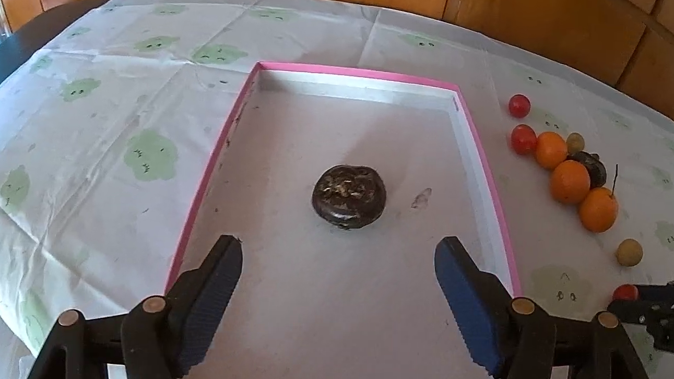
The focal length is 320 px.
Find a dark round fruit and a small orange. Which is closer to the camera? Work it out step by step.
Dark round fruit: pixel (350, 195), depth ~ 19.0 cm
Small orange: pixel (570, 179), depth ~ 22.1 cm
Depths: 19.0 < 22.1
Closer to the camera: dark round fruit
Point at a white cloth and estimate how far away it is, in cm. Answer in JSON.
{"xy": [66, 188], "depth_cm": 19.7}
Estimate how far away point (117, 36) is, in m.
0.37
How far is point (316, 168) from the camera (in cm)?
23.3
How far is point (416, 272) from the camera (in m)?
0.18
